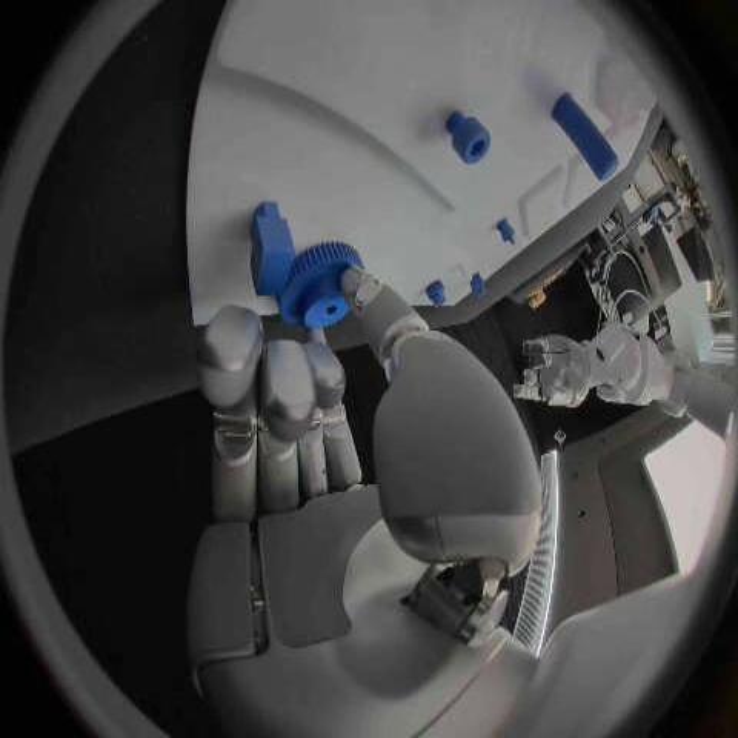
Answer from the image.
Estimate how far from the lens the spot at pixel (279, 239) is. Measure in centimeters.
6.6 centimeters
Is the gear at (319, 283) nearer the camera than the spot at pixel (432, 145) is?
No
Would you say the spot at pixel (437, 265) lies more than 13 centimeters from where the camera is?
Yes
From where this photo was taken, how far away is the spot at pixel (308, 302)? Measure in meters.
0.120 meters
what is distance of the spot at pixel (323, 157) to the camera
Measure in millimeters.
65 millimeters
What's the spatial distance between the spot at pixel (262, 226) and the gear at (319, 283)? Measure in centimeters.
5.3 centimeters
